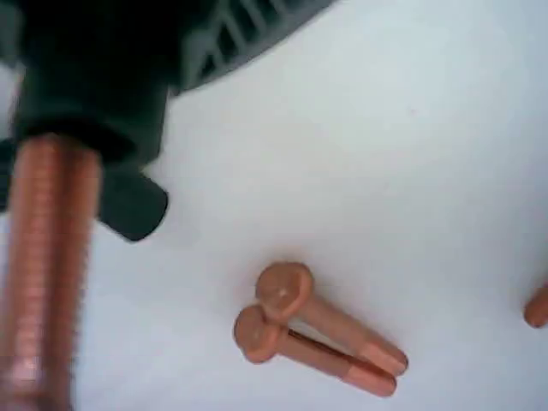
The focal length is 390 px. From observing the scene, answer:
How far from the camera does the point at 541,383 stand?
18.3cm

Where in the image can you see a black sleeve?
[85,85]

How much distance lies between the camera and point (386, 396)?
7.01 inches
